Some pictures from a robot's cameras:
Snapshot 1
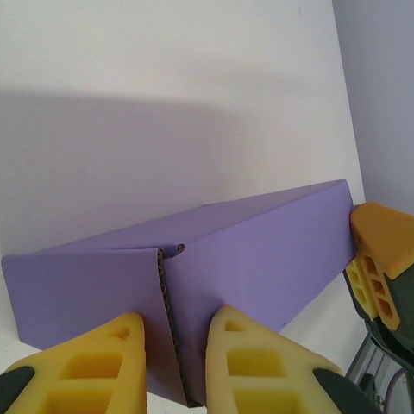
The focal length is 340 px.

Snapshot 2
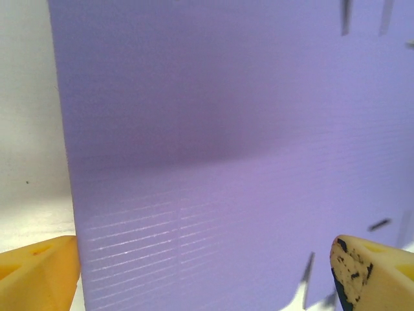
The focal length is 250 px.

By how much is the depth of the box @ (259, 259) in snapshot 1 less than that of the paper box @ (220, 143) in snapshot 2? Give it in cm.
2.7 centimetres
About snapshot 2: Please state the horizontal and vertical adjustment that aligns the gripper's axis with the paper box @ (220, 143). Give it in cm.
right 0.6 centimetres, up 1.7 centimetres
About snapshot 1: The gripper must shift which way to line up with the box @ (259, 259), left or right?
right
